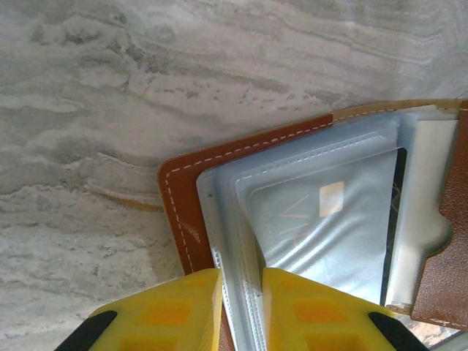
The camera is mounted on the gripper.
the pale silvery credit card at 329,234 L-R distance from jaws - Right by 3 cm
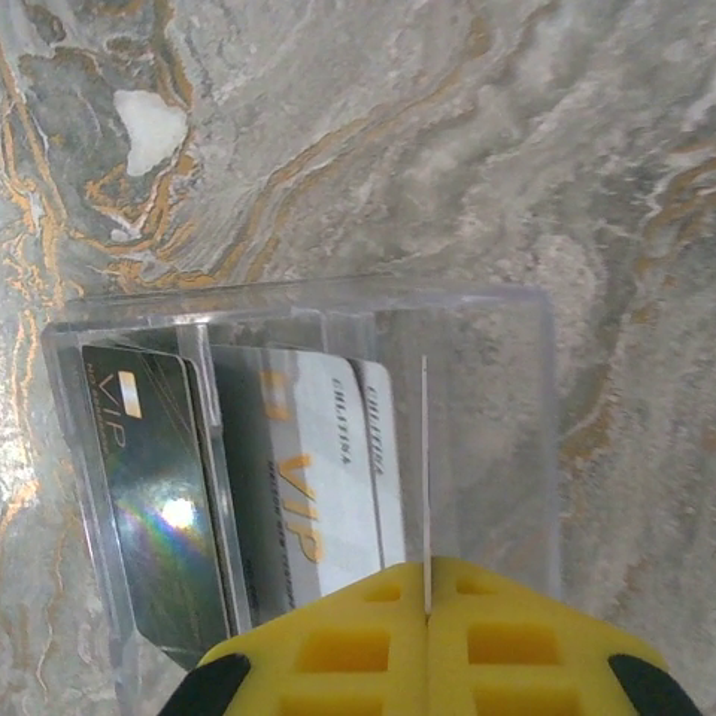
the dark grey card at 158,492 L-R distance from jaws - Left by 6 cm
